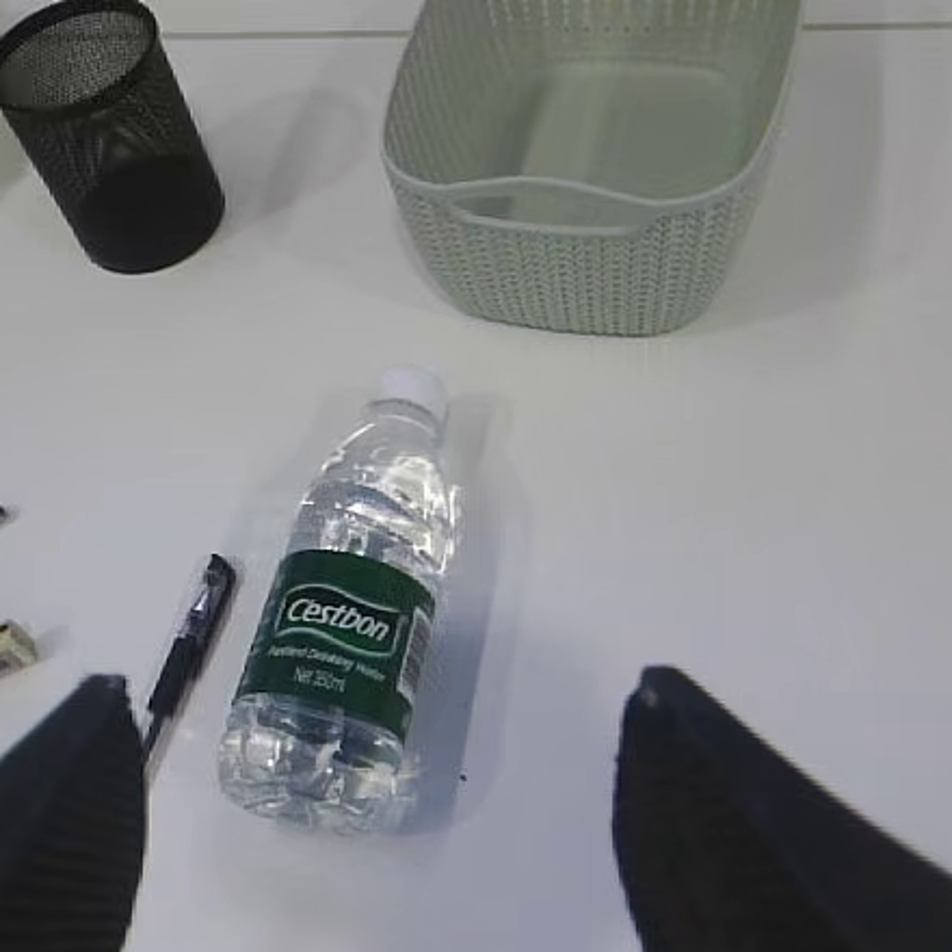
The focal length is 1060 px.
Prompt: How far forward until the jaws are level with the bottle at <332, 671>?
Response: 18.6 cm

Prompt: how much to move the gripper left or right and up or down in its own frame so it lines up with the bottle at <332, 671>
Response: left by 1.0 cm, down by 12.5 cm

